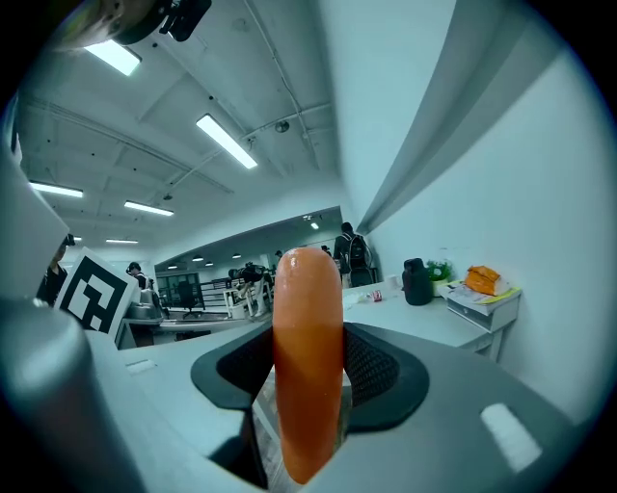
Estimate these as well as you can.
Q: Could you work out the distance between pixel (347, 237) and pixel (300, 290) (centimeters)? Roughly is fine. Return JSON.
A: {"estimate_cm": 194}
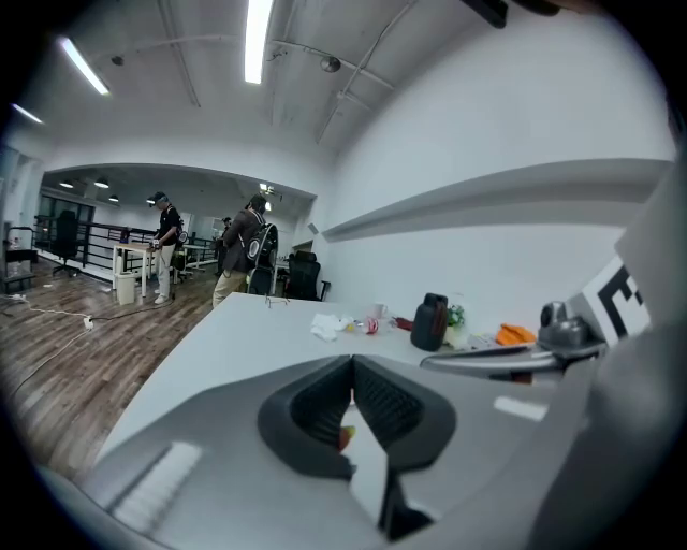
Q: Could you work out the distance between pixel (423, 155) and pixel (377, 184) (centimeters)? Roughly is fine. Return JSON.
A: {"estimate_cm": 47}
